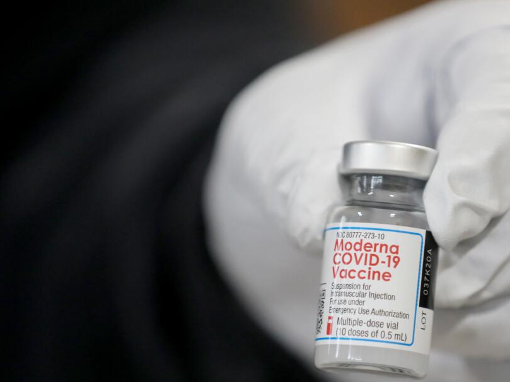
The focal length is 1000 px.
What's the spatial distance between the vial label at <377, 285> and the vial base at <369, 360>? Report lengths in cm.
1.5
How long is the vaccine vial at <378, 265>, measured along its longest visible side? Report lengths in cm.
4.8
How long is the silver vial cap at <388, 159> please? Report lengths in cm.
2.0
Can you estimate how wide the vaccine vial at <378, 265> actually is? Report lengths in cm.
2.3
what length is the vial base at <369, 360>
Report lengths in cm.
2.3
